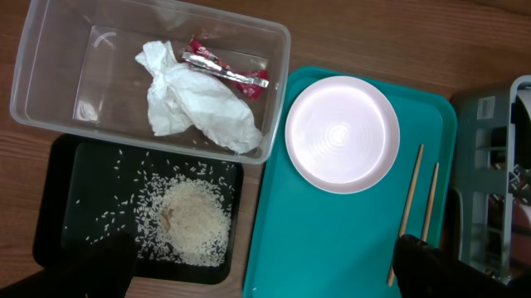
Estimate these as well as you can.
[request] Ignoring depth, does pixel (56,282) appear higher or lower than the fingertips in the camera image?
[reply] In the camera image, pixel (56,282) appears lower than the fingertips.
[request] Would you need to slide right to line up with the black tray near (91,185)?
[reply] No.
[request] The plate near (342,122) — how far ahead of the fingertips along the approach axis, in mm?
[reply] That'd be 348 millimetres.
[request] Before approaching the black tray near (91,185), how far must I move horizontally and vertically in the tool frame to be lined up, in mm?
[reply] Shift 267 millimetres left and 156 millimetres down.
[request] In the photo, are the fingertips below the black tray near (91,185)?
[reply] Yes.
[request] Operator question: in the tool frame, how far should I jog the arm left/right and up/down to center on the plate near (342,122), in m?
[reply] You'd move 0.123 metres right and 0.083 metres down.
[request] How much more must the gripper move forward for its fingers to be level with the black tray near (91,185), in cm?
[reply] 27.0 centimetres along the approach axis.
